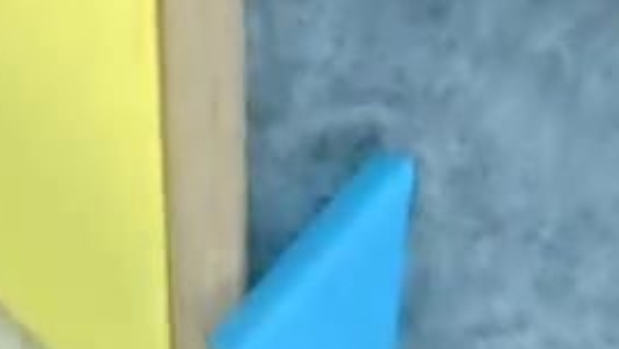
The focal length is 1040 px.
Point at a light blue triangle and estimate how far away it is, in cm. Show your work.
Position in the image: (310, 343)
Opposite edges: (233, 314), (398, 334)
Apparent span = √((398 − 233)² + (334 − 314)²) = 166 px
Physical span ≈ 2.1 cm
Depth = focal length × physical span ÷ apparent span = 1040 × 2.1 ÷ 166 = 13.2 cm
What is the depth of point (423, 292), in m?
0.138
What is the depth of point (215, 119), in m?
0.128
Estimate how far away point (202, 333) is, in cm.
13.4
